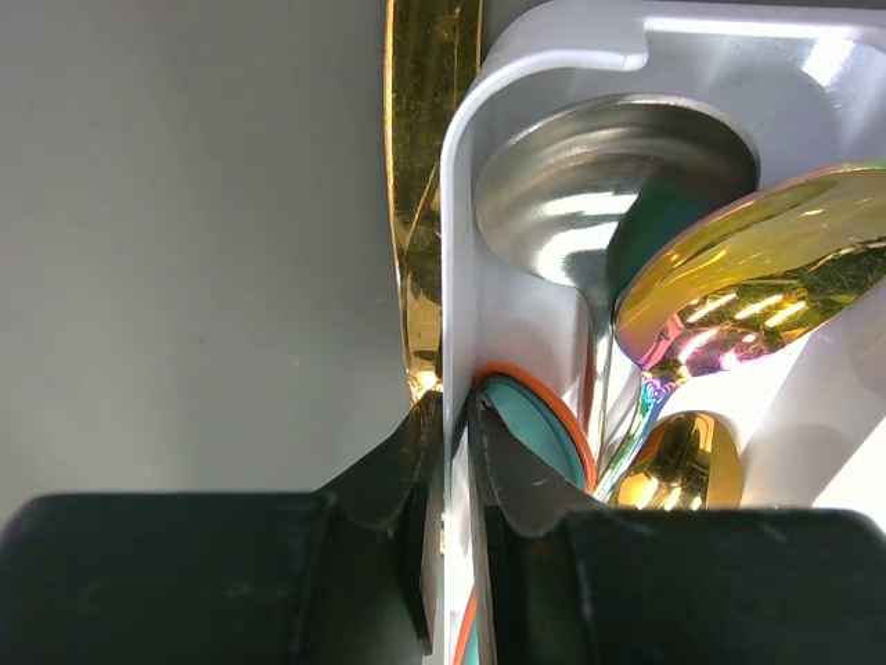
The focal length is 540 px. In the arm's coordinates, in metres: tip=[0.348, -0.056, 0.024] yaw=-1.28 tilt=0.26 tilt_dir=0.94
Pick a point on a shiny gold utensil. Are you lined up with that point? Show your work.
Shiny gold utensil: pixel (687, 467)
Where the gripper would land: (459, 380)
Gap right in the picture ~ 0.067 m
Gap up in the picture ~ -0.018 m
Picture right, in the arm's axes = (cos(yaw), sin(yaw)) = (cos(-1.28), sin(-1.28)) = (0.287, -0.958)
Picture up, in the arm's axes = (-sin(yaw), cos(yaw)) = (0.958, 0.287)
Move = gap right * picture right + gap up * picture up = 0.067 * (0.287, -0.958) + (-0.018) * (0.958, 0.287) = (0.002, -0.069) m
Goal = tip + move = (0.348, -0.056) + (0.002, -0.069) = (0.350, -0.125) m
Distance to move = sqrt(0.002**2 + (-0.069)**2) = 0.069 m
Lined up (within 0.02 m)? 0.069 >= 0.02, so no
